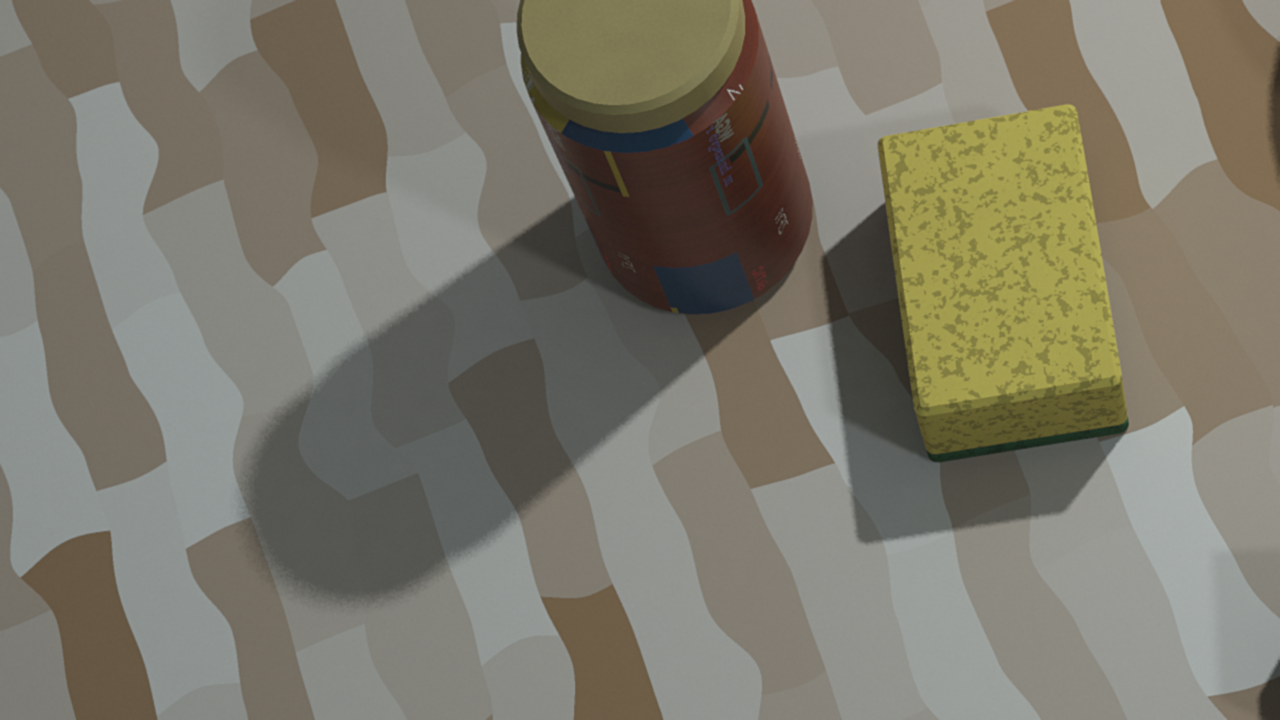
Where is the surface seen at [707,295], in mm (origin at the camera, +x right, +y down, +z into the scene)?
(21, -20, 1056)

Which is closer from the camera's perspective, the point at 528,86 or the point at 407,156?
the point at 528,86

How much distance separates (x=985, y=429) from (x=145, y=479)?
0.270 meters

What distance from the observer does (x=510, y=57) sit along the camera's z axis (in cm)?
112.6

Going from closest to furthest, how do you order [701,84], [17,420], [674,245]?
[701,84]
[674,245]
[17,420]

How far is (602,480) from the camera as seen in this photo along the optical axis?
3.471ft

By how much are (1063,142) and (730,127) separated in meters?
0.116

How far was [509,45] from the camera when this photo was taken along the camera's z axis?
112.8 centimetres

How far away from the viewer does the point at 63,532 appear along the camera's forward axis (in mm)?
1086

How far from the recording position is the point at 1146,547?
101.6cm

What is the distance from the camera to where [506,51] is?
1127mm

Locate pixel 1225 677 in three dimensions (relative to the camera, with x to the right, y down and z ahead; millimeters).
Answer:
(171, 93, 996)

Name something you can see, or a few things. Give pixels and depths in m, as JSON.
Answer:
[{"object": "sponge", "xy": [1001, 284], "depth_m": 1.016}]

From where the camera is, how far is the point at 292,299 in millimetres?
1104

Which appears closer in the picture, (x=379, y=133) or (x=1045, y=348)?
(x=1045, y=348)

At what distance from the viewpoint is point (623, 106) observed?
95.2 centimetres

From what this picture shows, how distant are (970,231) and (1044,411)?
0.195 ft

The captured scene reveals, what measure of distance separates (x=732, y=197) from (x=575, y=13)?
79 mm
